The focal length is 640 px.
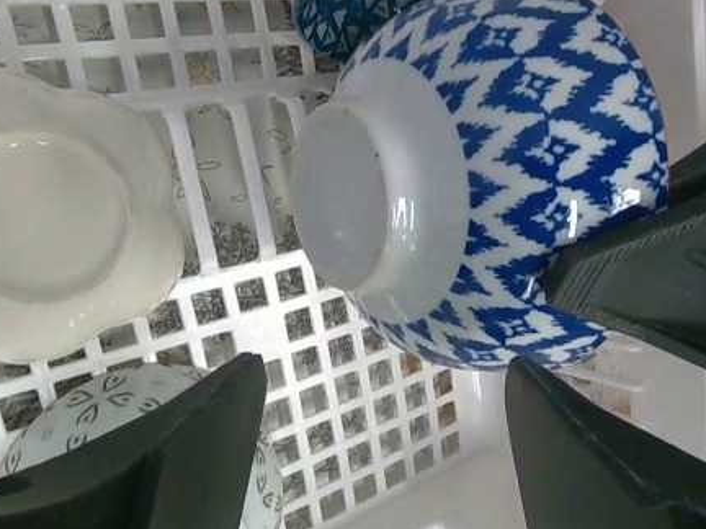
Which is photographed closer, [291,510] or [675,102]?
[675,102]

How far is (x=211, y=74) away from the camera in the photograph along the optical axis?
0.28 metres

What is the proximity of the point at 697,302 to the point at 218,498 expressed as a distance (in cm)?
11.6

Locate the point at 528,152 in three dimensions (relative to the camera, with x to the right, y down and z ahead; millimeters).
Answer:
(38, -24, 136)

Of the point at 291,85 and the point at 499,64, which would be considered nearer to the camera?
the point at 499,64

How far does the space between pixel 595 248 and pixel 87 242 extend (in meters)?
0.15

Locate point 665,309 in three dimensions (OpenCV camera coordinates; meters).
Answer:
(0.074, 0.011, 0.146)

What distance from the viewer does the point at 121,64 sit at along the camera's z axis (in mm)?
268

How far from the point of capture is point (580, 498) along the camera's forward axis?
8.8 cm

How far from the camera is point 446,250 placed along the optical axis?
0.15 metres

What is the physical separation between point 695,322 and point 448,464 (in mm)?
241

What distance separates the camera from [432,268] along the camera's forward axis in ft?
0.50

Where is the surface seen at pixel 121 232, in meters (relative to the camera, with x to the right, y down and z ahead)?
(-0.072, -0.010, 0.206)

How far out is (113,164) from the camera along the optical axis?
209 mm

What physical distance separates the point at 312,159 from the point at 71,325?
105mm

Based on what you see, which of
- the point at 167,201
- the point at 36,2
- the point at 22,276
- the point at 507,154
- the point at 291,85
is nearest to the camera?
the point at 507,154

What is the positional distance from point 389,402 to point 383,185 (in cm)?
21.4

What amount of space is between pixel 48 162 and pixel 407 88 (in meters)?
0.12

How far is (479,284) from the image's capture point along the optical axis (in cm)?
14.8

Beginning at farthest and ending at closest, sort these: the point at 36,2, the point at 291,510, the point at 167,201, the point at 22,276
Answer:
the point at 291,510 > the point at 36,2 > the point at 167,201 > the point at 22,276

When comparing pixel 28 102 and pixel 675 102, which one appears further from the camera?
pixel 675 102

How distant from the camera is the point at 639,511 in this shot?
67 mm

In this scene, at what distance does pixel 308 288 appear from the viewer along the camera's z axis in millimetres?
309
